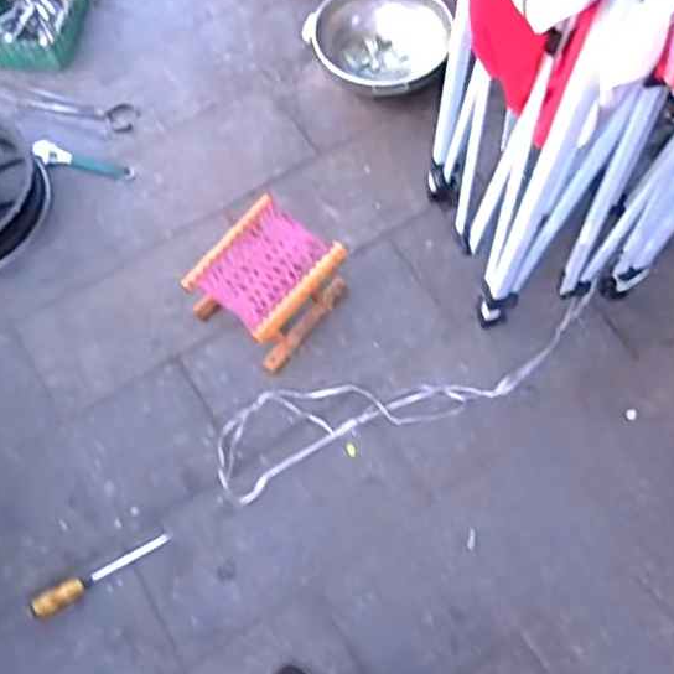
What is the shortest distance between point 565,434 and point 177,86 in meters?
1.441

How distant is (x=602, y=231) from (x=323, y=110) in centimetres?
88.8

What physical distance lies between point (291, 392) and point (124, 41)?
1265mm

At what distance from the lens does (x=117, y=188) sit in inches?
76.68

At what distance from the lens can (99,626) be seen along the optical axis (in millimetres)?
1544

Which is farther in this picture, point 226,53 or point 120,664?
point 226,53

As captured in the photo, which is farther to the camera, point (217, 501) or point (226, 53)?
point (226, 53)

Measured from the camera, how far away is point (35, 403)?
169.1 centimetres

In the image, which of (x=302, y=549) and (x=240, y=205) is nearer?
(x=302, y=549)

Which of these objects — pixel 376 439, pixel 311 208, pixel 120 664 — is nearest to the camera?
pixel 120 664

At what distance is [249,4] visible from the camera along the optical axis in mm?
2161

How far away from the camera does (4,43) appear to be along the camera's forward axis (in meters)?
2.100

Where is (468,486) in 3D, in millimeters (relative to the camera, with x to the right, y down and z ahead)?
(296, 335, 1666)

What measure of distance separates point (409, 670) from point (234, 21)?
71.68 inches

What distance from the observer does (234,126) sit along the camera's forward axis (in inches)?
81.41

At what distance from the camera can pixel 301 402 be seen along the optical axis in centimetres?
171.5

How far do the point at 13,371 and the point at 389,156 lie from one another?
110.3cm

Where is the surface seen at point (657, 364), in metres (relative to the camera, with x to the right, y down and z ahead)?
(0.764, 0.066, 1.773)

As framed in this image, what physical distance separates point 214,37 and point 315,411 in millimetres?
1216

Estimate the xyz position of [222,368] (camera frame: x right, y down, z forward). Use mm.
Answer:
(-275, 75, 1759)

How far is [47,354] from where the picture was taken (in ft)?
5.695

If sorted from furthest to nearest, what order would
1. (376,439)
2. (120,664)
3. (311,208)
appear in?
(311,208), (376,439), (120,664)

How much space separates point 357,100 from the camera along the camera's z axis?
81.39 inches
